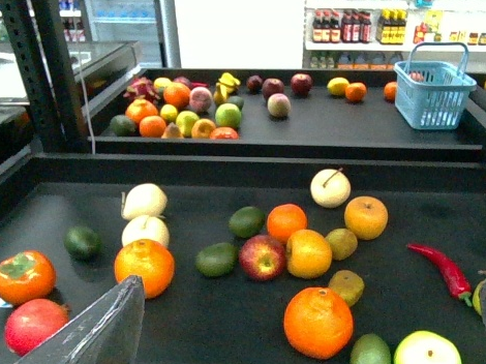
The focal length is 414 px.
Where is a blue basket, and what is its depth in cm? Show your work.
Location: (435, 94)
Edge pixels: (397, 86), (476, 86)
Size in pixels = 476 - 397 = 79 px
True size ≈ 26.6 cm
Distance from the camera = focal length · true size / size in pixels = 414 · 26.6 / 79 = 139.4 cm
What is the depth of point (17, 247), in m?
0.800
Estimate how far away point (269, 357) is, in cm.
59.1
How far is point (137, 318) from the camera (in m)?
0.097
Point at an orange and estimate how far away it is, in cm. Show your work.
Location: (316, 322)
Edge pixels: (292, 297), (343, 348)
Size in pixels = √((343 - 292)² + (348 - 297)²) = 72 px
True size ≈ 9.8 cm
Distance from the camera = focal length · true size / size in pixels = 414 · 9.8 / 72 = 56.4 cm
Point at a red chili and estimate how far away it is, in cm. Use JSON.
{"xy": [443, 268], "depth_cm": 73.2}
